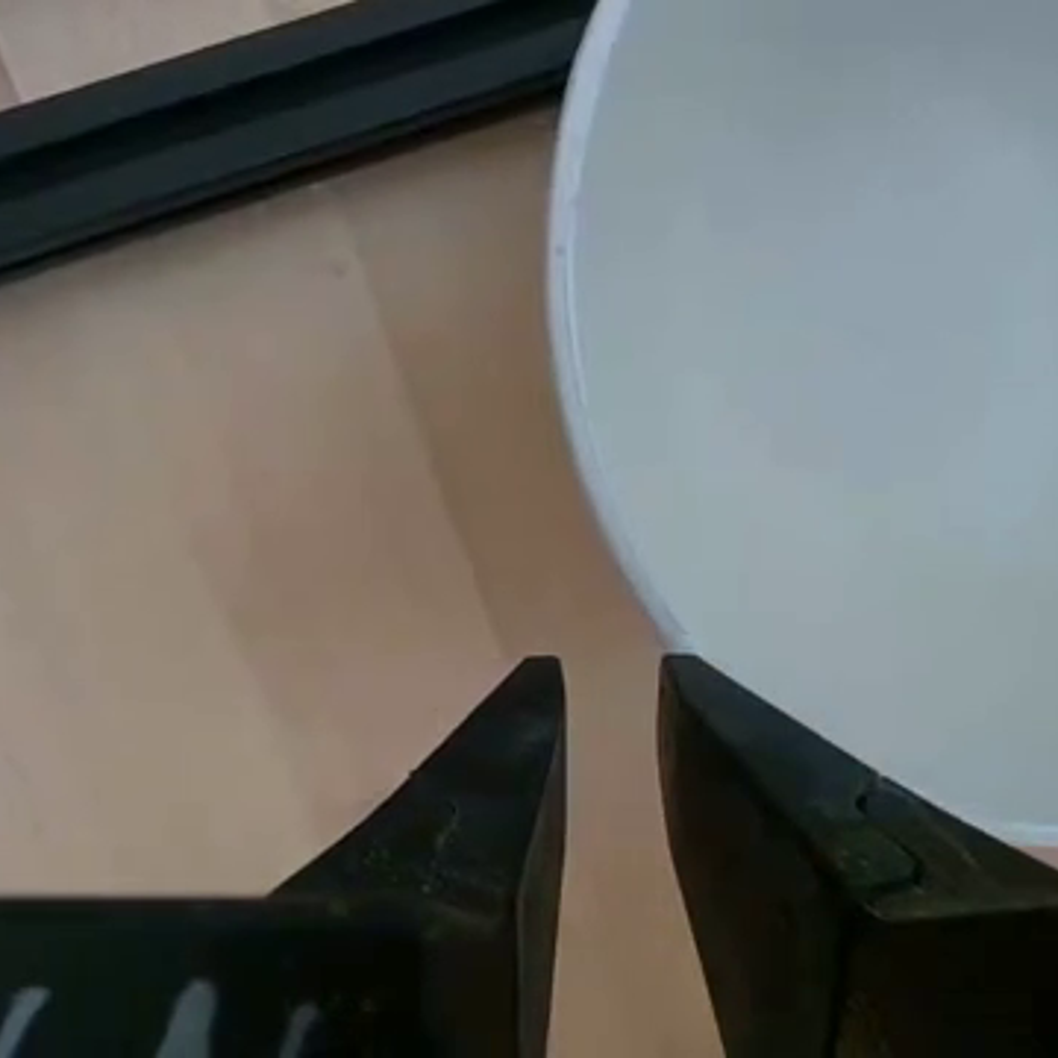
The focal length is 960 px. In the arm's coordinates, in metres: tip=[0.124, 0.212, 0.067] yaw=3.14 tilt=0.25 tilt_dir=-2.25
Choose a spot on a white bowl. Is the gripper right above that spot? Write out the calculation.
White bowl: pixel (1015, 386)
Going straight down, the gripper lands at: (511, 574)
Gap right in the image ≈ 0.096 m
Gap up in the image ≈ 0.036 m
Image right, in the arm's axes = (cos(yaw), sin(yaw)) = (cos(3.14), sin(3.14)) = (-1.000, 0.002)
Image up, in the arm's axes = (-sin(yaw), cos(yaw)) = (-0.002, -1.000)
Move = gap right × image right + gap up × image up = 0.096 × (-1.000, 0.002) + 0.036 × (-0.002, -1.000) = (-0.096, -0.036) m
New position = tip + move = (0.124, 0.212) + (-0.096, -0.036) = (0.028, 0.176) m
Distance to move = √((-0.096)² + (-0.036)²) = 0.103 m
Lined up (within 0.02 m)? 0.103 ≥ 0.02, so no
